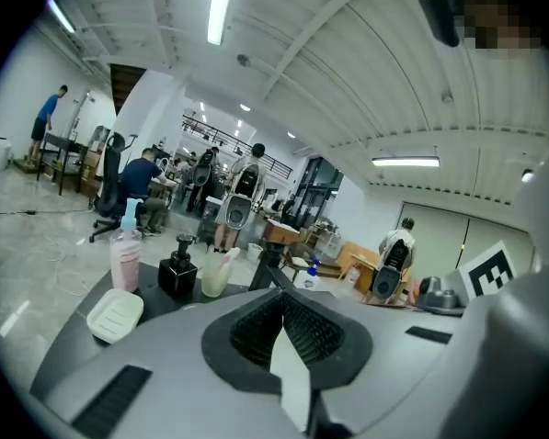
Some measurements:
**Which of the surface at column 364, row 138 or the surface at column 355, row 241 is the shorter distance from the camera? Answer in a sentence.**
That would be the surface at column 364, row 138.

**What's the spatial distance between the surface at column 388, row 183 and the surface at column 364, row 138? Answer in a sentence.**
I get 1.80 m.

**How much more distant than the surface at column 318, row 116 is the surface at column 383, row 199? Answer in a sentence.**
The surface at column 383, row 199 sits 1.13 m further back.

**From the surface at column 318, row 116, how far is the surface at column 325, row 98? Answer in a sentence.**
My estimate is 0.47 m.

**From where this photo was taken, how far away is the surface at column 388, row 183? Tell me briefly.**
Around 3.01 m.

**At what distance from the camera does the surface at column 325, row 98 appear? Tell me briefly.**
Roughly 1.62 m from the viewpoint.

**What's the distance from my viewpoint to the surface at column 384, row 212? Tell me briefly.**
3.08 m from the camera.

